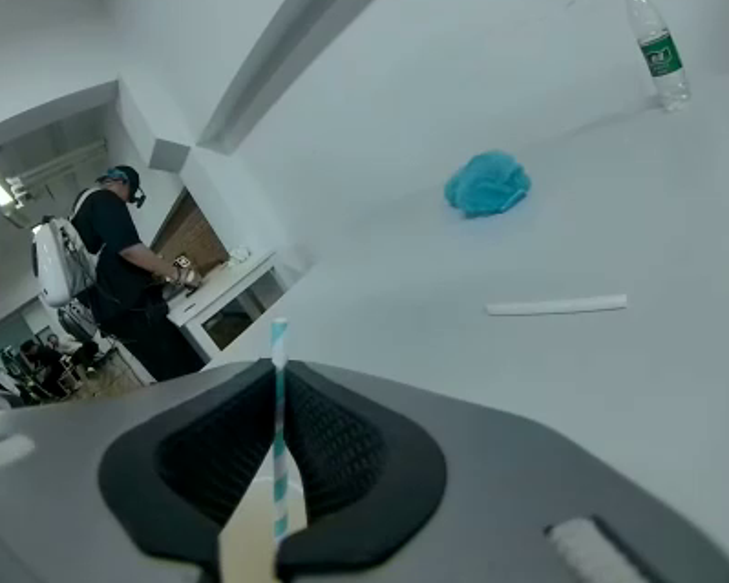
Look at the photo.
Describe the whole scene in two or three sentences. A black gripper holds a striped straw over a white table with a crumpled blue item, a white stick and a clear bottle with a green label. In the background, a person in dark clothes with a white backpack and headgear stands working at another table. More people can be seen farther back in the room.
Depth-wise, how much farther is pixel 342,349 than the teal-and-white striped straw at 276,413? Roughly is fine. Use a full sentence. From the viewpoint, pixel 342,349 is farther than the teal-and-white striped straw at 276,413 by approximately 264mm.
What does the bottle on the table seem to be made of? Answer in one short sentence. It seems to be made of clear plastic.
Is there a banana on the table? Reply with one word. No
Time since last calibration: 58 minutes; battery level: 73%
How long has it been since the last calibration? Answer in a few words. 58 minutes
